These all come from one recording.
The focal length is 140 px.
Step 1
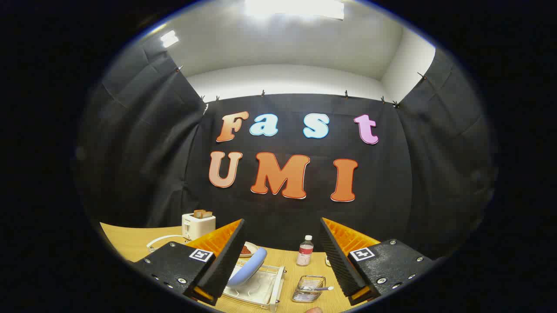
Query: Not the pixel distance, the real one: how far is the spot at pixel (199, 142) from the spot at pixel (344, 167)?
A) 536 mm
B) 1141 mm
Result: B
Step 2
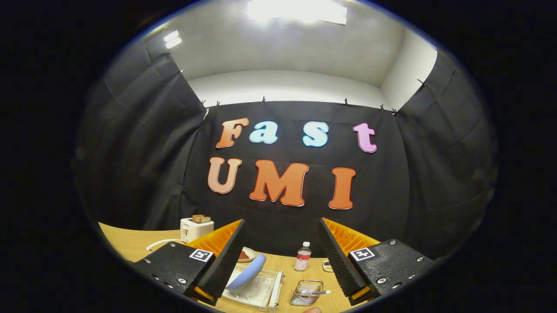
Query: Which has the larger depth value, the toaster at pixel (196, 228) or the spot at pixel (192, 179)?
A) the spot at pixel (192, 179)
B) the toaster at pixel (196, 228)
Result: A
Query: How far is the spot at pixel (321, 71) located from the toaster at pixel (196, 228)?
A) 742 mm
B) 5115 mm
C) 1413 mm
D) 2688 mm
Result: D
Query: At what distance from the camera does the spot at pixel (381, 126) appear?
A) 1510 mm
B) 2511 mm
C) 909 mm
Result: C
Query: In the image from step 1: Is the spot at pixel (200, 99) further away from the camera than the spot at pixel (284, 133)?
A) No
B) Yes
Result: B
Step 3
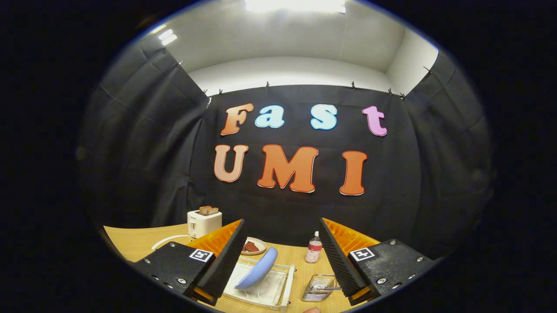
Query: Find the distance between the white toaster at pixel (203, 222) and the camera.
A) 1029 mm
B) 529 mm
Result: B
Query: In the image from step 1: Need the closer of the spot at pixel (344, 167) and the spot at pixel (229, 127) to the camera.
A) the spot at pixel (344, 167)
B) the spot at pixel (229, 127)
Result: A
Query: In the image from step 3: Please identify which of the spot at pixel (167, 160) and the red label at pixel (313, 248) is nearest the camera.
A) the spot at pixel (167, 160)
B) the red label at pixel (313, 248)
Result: B
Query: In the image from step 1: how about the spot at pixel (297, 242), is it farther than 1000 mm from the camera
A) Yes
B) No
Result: B
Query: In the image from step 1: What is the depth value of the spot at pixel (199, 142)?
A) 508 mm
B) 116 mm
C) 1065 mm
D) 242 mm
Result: C
